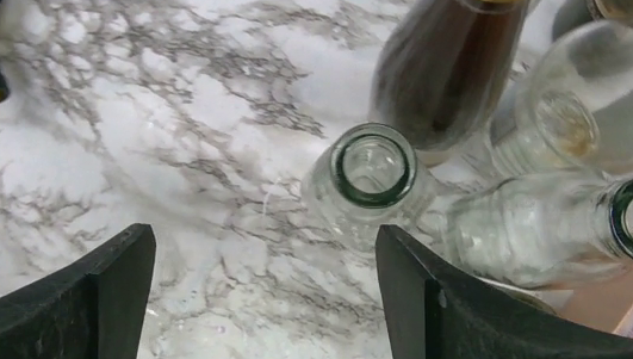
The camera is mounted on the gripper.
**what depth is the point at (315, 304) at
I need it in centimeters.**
42.6 cm.

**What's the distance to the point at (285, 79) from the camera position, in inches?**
17.8 in.

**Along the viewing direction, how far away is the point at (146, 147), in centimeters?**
45.3 cm.

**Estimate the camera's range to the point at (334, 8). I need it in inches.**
18.0 in.

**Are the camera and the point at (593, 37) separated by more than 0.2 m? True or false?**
True.

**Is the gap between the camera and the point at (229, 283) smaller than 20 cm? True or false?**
False.

